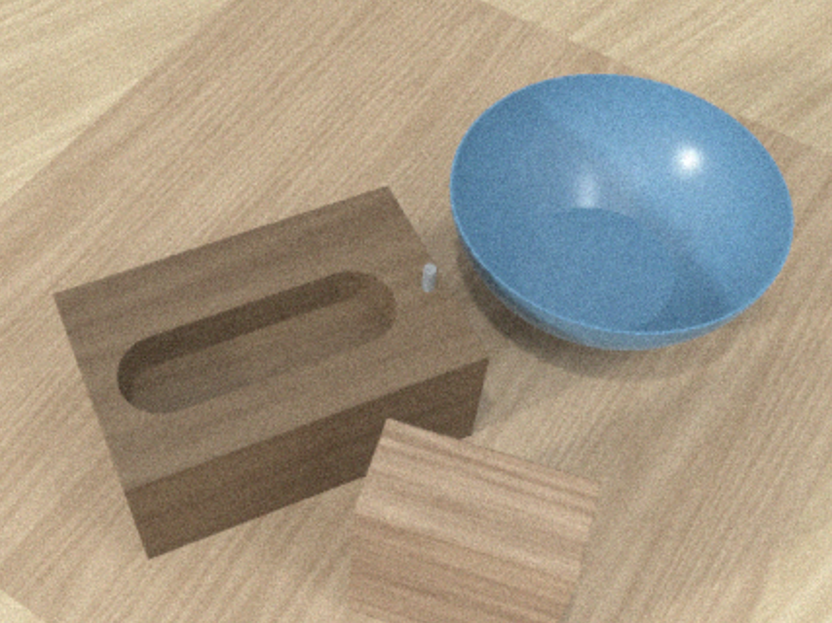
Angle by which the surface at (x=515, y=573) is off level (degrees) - 89 deg
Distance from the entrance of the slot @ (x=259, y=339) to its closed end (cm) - 2.0 cm
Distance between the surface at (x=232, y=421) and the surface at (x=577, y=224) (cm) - 21.0 cm
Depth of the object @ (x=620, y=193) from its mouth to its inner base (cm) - 5.0 cm
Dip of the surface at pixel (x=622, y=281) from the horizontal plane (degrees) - 0 deg
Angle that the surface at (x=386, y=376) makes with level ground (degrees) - 0 deg
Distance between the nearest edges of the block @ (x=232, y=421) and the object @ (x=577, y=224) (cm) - 1.9 cm
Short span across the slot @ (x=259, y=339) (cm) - 3.4 cm
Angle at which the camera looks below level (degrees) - 55 deg
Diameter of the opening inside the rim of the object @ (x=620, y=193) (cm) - 13.8 cm
